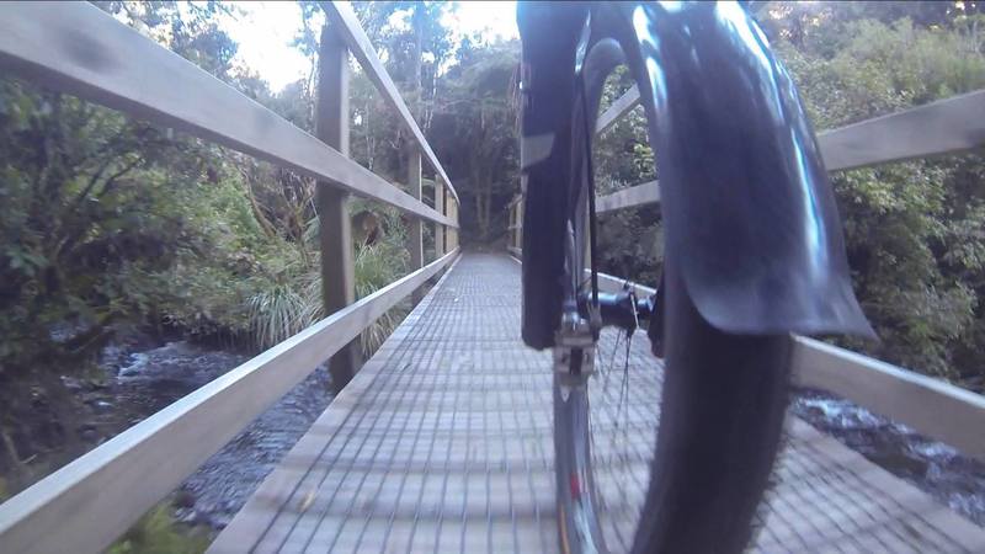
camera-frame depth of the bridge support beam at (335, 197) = 298 cm
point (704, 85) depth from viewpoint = 153 cm
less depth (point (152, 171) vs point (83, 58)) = point (83, 58)
